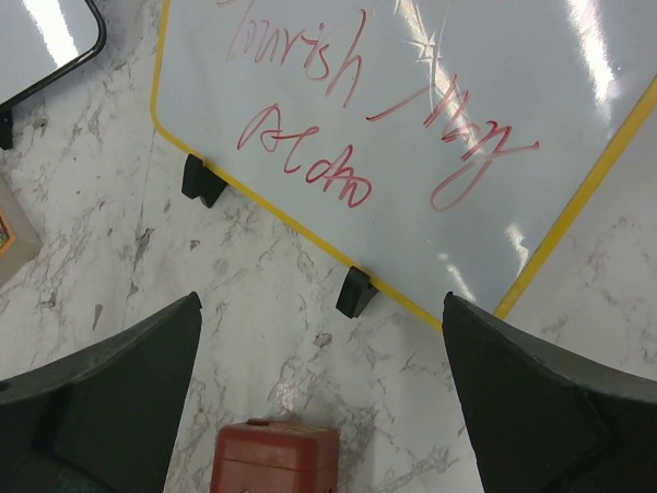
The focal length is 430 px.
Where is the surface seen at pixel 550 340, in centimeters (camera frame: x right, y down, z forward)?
(12.7, 5.4, 24.4)

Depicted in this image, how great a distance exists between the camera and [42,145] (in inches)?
16.30

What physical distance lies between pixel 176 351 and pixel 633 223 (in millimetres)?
261

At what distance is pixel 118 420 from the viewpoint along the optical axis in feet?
0.298

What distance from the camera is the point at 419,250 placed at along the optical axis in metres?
0.235

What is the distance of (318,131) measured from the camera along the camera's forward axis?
0.253m

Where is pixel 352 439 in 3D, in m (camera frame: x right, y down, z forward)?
(0.015, 0.117, 0.257)

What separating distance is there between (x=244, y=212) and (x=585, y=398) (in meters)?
0.284

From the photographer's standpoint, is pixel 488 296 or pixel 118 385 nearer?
pixel 118 385

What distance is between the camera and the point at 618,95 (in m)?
0.169

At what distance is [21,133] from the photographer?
0.428m

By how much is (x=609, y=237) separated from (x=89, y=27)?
45.5 cm

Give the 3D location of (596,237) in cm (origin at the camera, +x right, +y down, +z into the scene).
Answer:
(16.0, -0.5, 25.4)

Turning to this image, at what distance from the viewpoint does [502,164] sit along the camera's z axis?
0.655 ft

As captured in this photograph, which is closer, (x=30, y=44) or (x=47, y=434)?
(x=47, y=434)

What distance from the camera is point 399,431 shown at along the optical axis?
9.91 inches

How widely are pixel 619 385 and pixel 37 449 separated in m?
0.095

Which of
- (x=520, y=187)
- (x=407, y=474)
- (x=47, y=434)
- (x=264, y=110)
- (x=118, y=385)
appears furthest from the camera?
(x=264, y=110)

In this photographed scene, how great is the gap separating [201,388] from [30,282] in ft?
0.647

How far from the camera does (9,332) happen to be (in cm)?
35.5

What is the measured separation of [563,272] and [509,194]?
0.085 m

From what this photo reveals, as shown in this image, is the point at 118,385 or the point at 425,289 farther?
the point at 425,289

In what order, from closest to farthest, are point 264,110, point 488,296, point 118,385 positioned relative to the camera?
point 118,385
point 488,296
point 264,110
